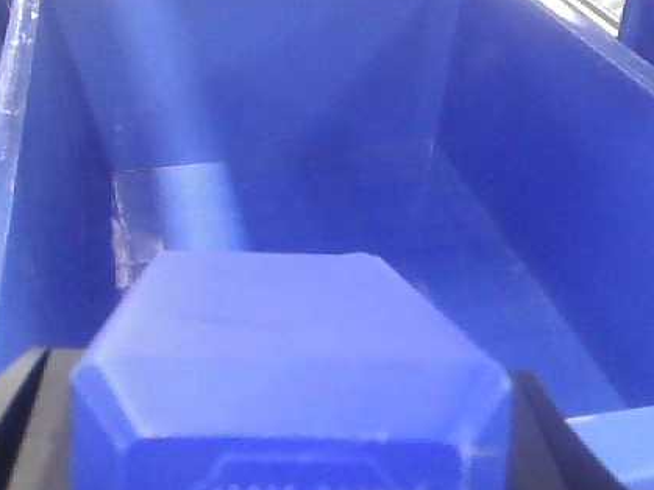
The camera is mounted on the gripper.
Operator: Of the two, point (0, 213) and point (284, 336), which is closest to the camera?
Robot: Point (284, 336).
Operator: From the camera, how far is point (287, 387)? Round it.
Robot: 3 inches.
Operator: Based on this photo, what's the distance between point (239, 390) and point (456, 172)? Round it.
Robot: 24 inches.
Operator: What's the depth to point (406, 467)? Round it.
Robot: 3 inches.
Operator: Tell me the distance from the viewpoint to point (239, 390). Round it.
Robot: 3 inches.
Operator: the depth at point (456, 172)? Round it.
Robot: 26 inches.
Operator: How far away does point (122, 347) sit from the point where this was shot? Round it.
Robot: 3 inches.
